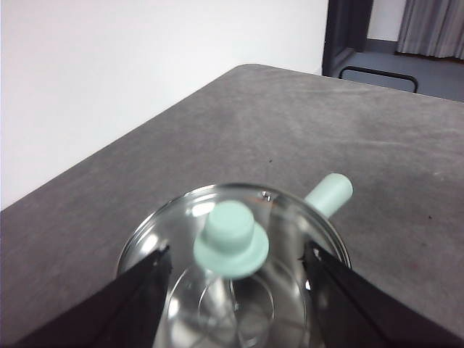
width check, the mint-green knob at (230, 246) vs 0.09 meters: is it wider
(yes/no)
No.
